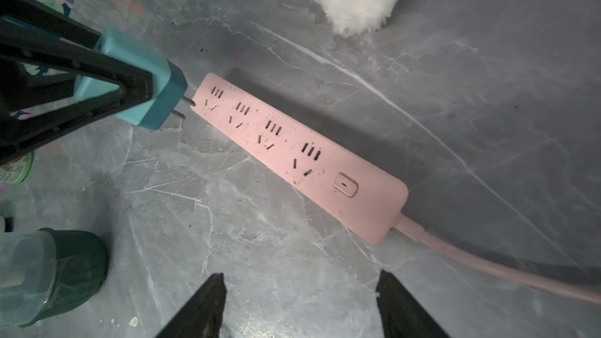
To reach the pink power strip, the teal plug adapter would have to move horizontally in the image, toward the right.
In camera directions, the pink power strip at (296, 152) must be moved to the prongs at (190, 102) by 4.6 inches left, 2.1 inches up and 2.7 inches forward.
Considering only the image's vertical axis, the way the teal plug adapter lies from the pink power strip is up.
